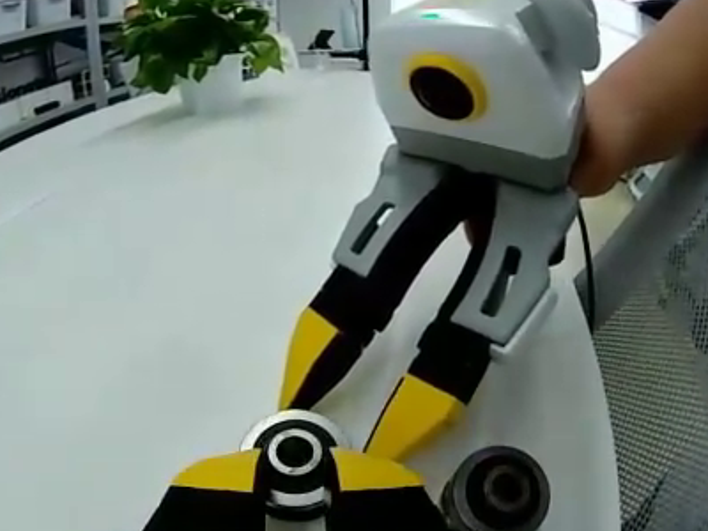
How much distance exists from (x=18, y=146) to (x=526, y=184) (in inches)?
44.11

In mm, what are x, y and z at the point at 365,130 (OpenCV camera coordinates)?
(22, -216, 573)

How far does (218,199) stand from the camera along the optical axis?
0.332m

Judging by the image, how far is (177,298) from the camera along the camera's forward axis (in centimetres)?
21.2

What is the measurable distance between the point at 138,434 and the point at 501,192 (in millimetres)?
182

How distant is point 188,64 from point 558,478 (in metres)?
0.798

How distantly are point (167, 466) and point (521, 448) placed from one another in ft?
0.508

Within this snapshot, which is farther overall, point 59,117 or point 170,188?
point 59,117

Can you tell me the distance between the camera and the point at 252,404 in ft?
0.512

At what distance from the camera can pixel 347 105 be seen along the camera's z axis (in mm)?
766

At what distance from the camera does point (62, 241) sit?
26.3 cm

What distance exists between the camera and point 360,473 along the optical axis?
88 mm

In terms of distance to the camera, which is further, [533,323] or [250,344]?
[250,344]

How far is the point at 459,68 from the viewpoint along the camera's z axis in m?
0.094

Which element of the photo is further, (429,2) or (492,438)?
(492,438)

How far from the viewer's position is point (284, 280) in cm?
23.3

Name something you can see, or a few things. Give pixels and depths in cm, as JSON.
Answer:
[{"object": "wheel", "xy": [296, 459], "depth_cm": 12.0}]

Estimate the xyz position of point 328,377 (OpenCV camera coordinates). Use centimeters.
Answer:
(-1.0, 4.7, 15.2)
